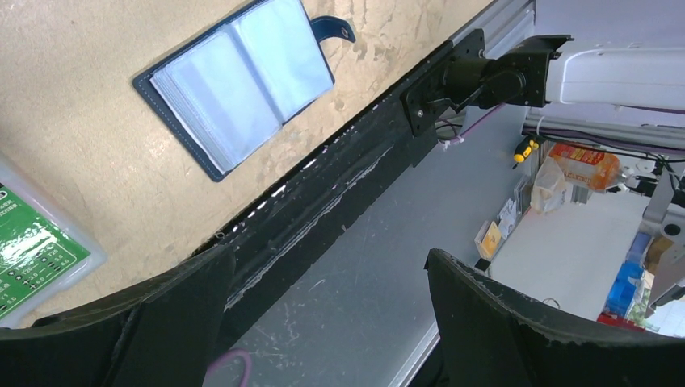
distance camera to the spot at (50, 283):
0.21 metres
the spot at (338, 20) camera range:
0.32 metres
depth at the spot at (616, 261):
2.41 metres
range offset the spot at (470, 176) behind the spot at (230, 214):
0.31 metres
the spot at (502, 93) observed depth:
0.41 metres
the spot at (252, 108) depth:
0.30 metres
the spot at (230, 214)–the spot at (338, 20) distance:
0.21 metres
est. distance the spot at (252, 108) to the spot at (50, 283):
0.18 metres
